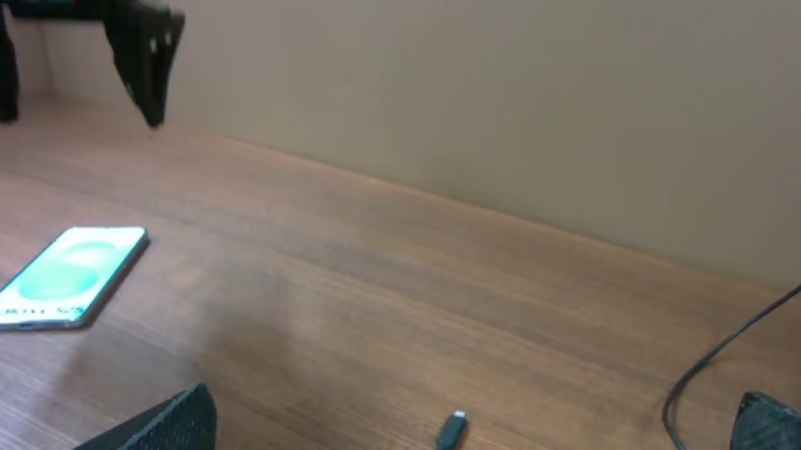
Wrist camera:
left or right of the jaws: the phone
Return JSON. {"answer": "left"}
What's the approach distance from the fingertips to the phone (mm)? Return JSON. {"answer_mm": 257}
